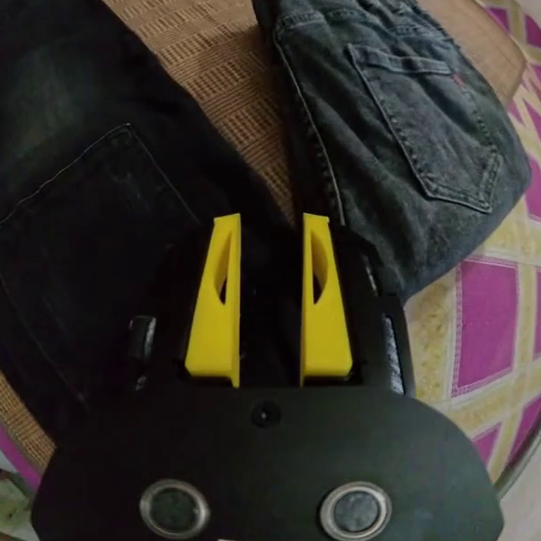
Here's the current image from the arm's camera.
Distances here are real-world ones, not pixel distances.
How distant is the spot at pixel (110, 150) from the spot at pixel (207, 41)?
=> About 177 mm apart.
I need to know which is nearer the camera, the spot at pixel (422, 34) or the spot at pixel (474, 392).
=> Should be the spot at pixel (422, 34).
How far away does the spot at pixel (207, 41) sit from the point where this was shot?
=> Estimated at 209 mm.
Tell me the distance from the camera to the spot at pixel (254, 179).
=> The camera is 185 mm from the spot at pixel (254, 179).
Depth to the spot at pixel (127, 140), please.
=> Maybe 175 mm.
